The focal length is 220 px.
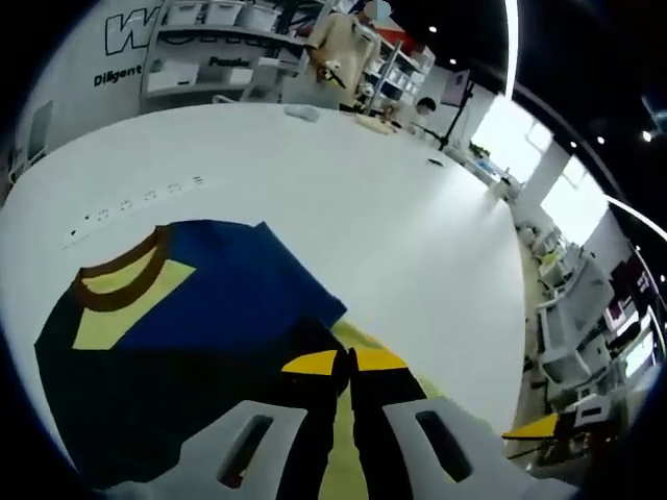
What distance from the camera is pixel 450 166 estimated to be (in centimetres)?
112.6

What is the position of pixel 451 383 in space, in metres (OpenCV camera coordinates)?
(0.128, 0.151, 0.192)

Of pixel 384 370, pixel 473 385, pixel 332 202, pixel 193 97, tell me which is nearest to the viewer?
pixel 384 370

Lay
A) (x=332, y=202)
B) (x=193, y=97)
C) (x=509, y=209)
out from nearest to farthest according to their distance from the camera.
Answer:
(x=332, y=202), (x=509, y=209), (x=193, y=97)

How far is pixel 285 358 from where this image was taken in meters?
0.160

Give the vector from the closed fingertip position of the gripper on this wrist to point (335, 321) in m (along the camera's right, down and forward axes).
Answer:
(-0.001, 0.016, 0.075)

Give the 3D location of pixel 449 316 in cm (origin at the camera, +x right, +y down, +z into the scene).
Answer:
(15.2, 9.1, 26.6)

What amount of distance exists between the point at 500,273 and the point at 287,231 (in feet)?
1.563

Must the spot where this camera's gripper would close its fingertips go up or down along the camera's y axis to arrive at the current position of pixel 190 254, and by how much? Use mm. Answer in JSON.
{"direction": "up", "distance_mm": 46}

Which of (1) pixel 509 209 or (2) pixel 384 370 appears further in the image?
(1) pixel 509 209

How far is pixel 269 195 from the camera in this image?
12.39 inches

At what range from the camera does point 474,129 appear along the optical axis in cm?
387.1

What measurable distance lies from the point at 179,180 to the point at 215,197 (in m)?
0.082

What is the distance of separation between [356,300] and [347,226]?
125 millimetres

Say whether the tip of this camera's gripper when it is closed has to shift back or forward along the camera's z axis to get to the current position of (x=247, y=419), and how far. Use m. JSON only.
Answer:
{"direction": "back", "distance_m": 0.076}

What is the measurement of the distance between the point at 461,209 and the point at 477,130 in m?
5.086

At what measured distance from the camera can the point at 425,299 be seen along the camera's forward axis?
0.273 m

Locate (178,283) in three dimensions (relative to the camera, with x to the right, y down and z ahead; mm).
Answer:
(-149, 32, 165)

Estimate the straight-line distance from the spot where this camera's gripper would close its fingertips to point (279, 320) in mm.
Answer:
77

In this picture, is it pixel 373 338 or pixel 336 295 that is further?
pixel 336 295

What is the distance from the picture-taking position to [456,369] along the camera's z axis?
0.208 m

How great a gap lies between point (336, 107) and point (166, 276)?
134.9 centimetres

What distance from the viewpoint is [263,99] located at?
1.406 metres

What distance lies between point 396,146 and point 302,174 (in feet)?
2.200

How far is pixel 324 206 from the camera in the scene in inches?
13.43

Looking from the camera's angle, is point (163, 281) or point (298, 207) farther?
point (298, 207)

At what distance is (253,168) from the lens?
0.357 m
